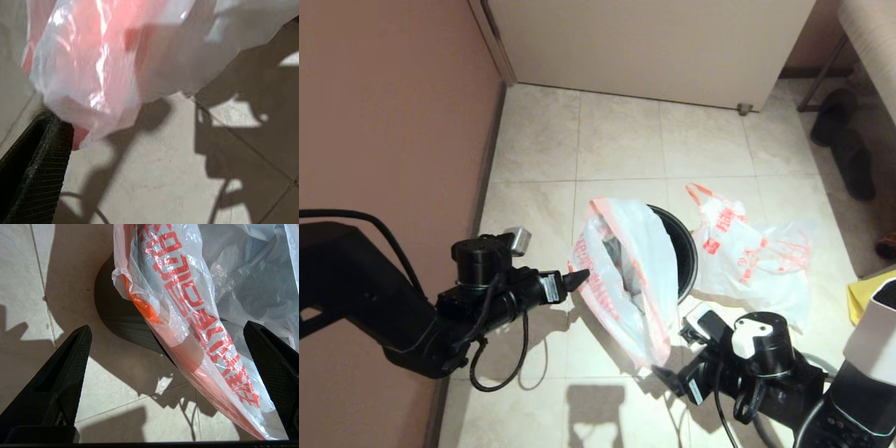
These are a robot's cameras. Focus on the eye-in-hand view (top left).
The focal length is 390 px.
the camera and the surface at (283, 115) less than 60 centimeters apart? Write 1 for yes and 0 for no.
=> 1
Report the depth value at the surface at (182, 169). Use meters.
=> 0.417 meters
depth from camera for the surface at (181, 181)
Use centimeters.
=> 41.8 centimeters
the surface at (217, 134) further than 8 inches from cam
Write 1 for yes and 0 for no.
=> 1
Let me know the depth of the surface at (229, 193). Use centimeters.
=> 39.8 centimeters
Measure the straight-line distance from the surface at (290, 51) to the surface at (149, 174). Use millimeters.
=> 197 millimeters
